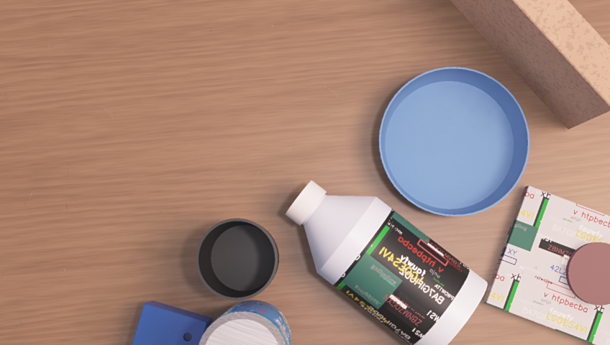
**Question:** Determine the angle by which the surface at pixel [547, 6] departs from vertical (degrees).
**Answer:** 90

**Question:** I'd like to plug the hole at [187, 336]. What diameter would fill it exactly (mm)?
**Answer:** 6

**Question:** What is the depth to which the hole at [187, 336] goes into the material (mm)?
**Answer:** 6

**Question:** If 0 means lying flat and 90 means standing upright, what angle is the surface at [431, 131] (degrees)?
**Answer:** 0

